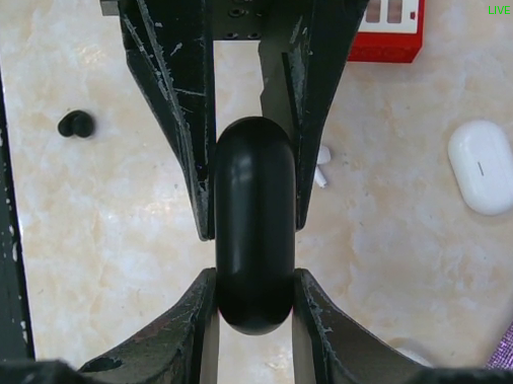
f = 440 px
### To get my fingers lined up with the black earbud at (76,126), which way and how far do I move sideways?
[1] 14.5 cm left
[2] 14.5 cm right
1

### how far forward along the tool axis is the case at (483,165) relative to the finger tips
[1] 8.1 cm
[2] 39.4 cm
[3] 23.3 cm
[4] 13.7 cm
4

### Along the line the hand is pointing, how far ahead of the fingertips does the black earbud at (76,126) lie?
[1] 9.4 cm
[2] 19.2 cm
2

